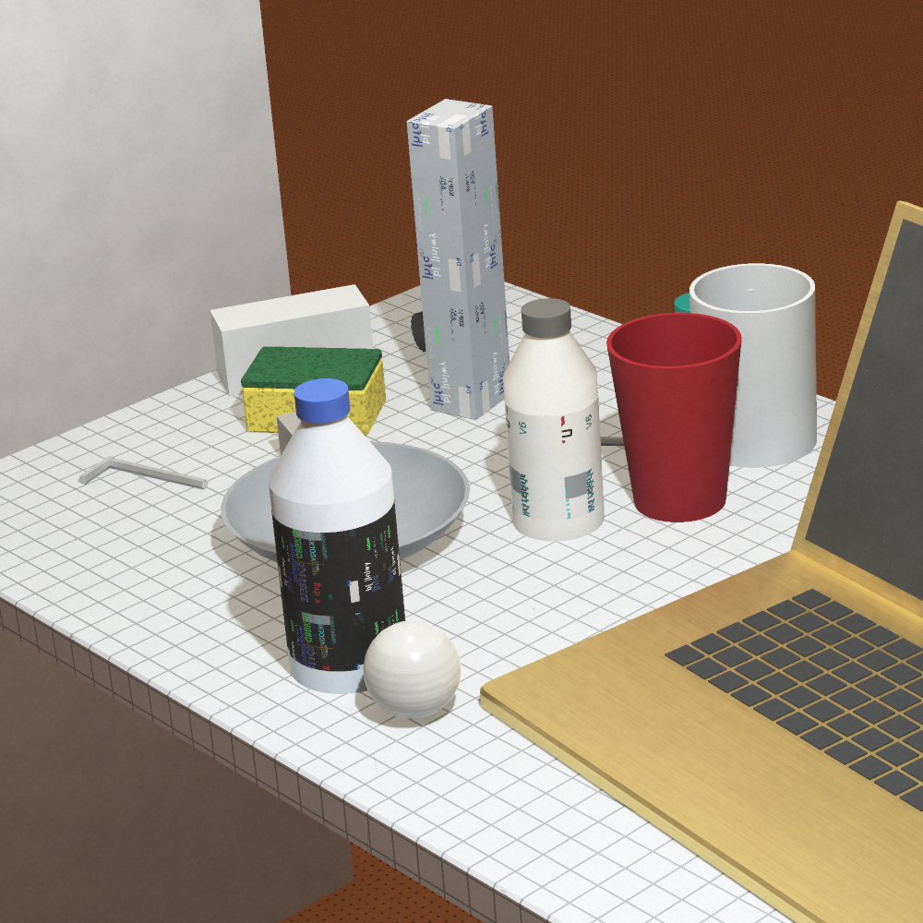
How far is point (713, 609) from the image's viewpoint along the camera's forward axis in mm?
1559

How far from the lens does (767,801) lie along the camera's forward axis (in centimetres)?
138.1

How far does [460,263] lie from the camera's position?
178.4 centimetres

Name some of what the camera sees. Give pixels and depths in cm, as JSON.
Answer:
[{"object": "ball", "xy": [412, 669], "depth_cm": 146.6}, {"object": "bottle", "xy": [553, 428], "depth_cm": 163.7}]

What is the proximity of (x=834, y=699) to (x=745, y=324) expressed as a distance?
0.32 metres

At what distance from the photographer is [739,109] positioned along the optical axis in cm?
442.6

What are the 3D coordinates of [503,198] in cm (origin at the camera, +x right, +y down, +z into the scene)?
(6.5, -40.4, 413.9)

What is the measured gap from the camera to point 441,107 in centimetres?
177.6

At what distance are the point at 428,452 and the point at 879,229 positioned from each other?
2313 mm

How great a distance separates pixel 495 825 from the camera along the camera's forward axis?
4.594 feet

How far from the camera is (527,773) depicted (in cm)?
144.2

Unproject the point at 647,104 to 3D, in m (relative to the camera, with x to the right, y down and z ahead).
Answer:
(0.310, -0.594, 4.478)

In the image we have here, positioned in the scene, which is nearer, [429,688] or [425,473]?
[429,688]

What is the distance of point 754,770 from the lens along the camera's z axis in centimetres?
140.8

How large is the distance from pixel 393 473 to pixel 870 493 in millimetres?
326

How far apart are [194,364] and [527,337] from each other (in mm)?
664

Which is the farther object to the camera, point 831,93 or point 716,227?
point 831,93

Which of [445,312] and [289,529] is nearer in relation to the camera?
[289,529]
